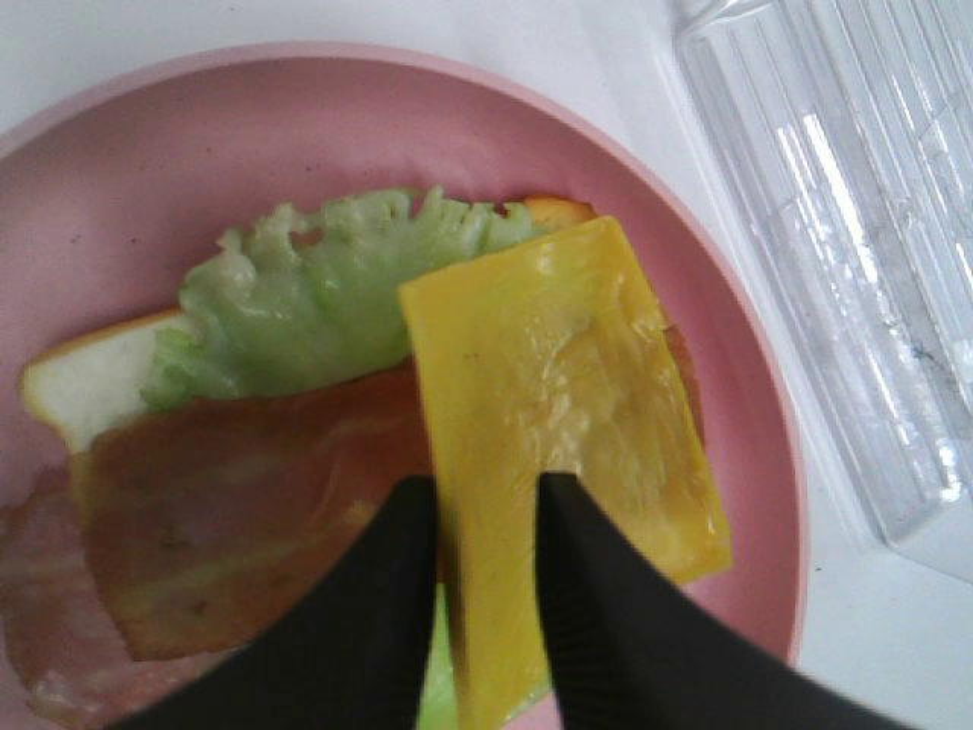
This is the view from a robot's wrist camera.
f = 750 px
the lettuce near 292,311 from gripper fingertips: 2.3 in
